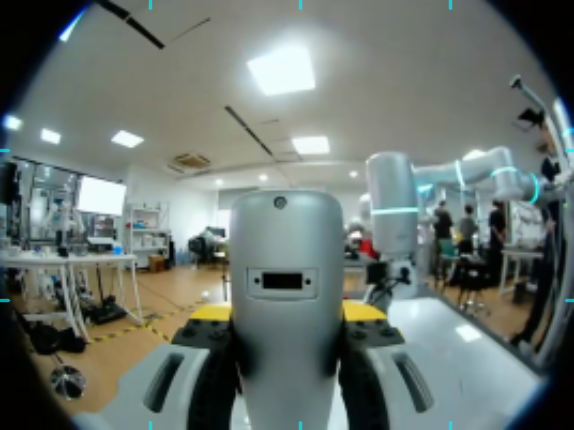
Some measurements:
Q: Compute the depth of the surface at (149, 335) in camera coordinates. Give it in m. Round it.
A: 1.2
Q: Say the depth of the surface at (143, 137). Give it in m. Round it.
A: 2.3
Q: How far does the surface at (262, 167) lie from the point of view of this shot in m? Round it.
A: 4.2
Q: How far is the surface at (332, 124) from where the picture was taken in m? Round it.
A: 2.6
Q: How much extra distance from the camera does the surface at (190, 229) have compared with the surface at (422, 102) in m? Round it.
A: 3.4
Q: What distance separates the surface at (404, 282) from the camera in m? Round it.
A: 0.3
